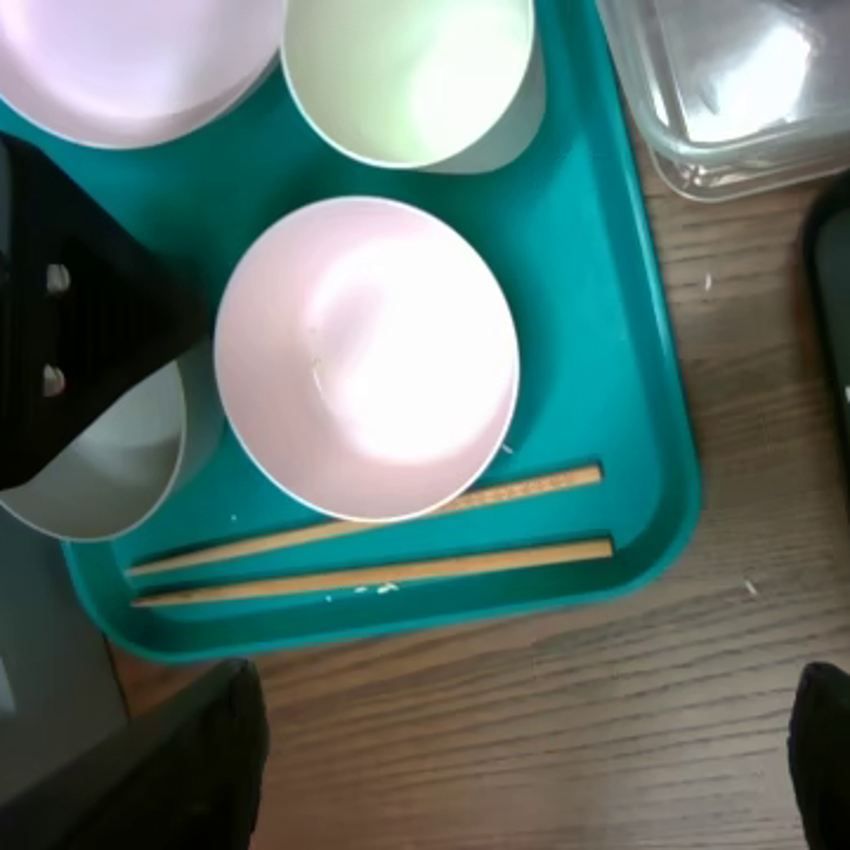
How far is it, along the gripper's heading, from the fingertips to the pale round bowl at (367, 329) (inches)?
9.3 inches
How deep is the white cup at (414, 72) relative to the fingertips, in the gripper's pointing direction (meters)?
0.180 meters
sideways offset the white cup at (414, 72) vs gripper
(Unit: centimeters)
left 3.4 centimeters
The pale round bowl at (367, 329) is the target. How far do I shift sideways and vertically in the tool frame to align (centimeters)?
left 6.7 centimeters, then down 2.7 centimeters
